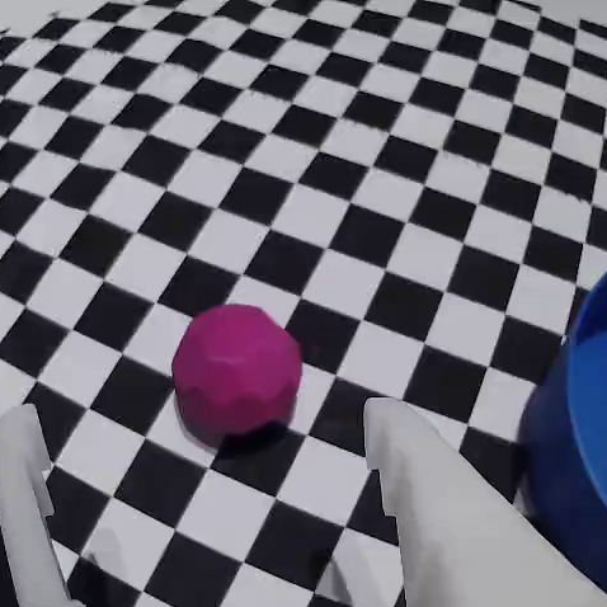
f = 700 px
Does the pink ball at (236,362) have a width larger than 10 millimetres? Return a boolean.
True

